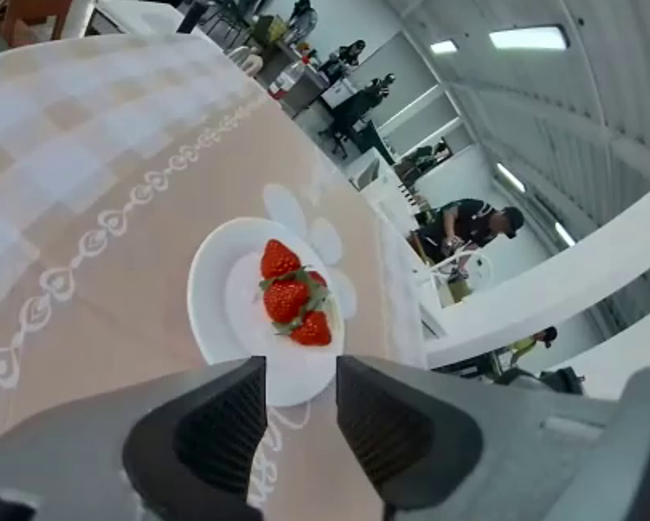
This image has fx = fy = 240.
Where in the image do you see the plate, and how far from the camera (in m)?
(239, 316), 0.167 m
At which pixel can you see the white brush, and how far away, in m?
no white brush visible
